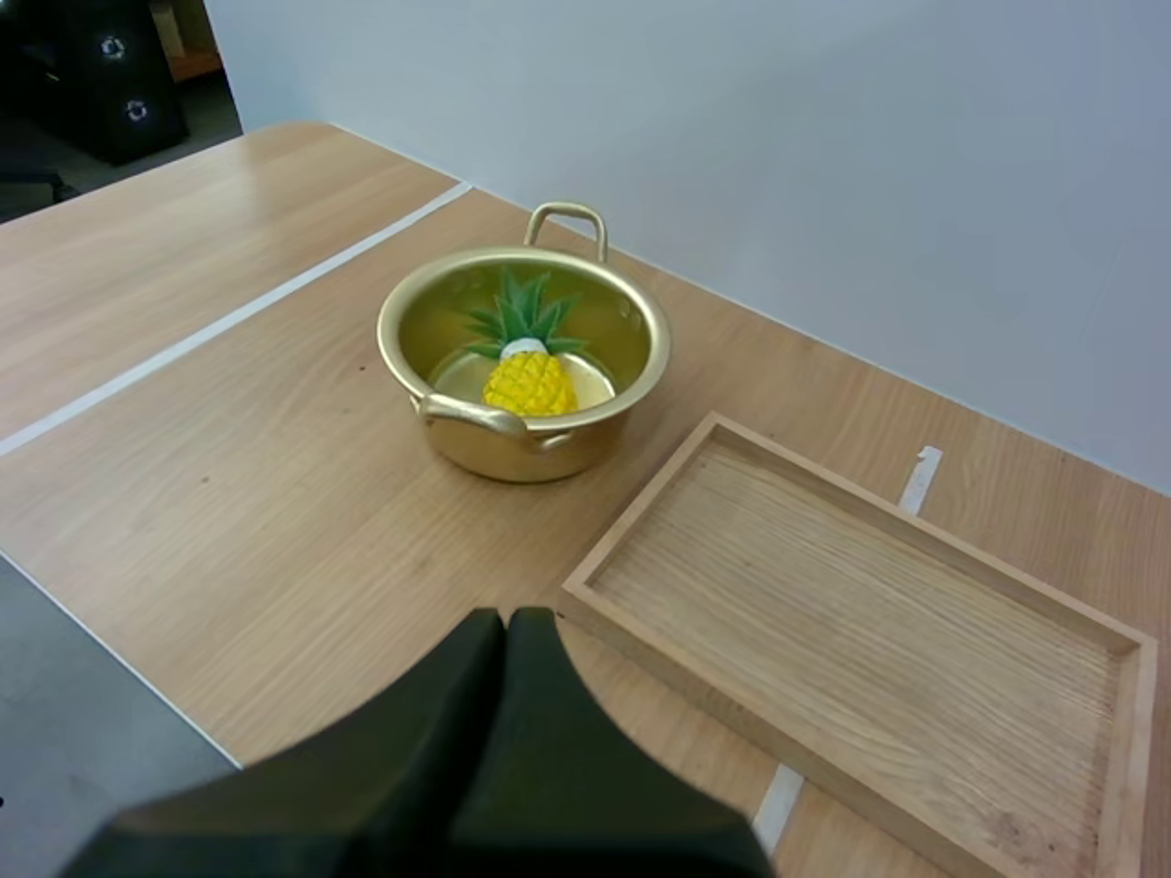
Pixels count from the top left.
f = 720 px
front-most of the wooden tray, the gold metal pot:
the wooden tray
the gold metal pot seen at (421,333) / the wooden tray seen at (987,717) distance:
368mm
